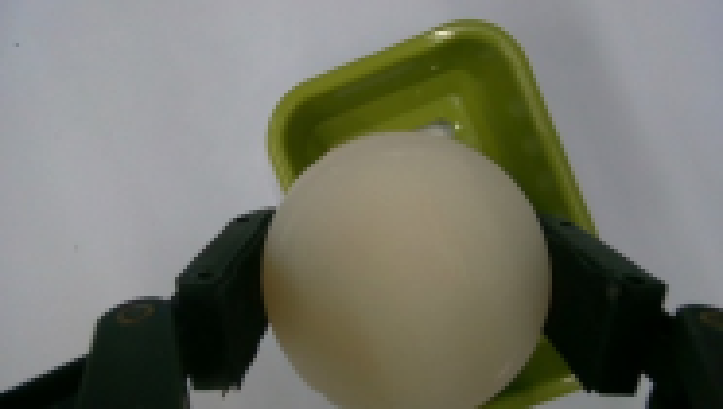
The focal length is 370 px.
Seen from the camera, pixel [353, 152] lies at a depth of 7.6 cm.
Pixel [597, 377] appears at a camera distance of 6.8 cm.
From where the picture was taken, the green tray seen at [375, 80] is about 13.4 cm away.
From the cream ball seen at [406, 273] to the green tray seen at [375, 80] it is 8.6 cm.
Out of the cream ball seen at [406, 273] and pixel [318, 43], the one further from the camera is pixel [318, 43].
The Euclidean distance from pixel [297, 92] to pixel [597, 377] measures 11.3 cm.
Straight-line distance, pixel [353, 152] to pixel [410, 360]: 4.2 cm.
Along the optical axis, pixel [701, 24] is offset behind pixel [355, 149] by 7.3 cm.
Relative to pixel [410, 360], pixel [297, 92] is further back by 5.6 cm.
